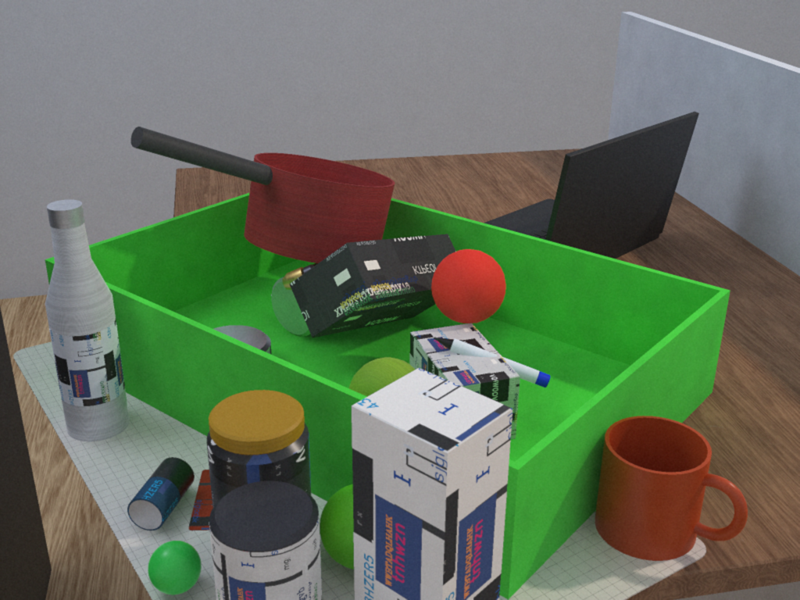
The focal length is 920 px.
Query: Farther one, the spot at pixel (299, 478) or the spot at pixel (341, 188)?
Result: the spot at pixel (341, 188)
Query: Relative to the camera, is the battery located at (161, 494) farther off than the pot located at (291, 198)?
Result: nope
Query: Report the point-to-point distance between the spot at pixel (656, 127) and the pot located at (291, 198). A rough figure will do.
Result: around 516 millimeters
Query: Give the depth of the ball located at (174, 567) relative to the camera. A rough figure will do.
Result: around 686 millimeters
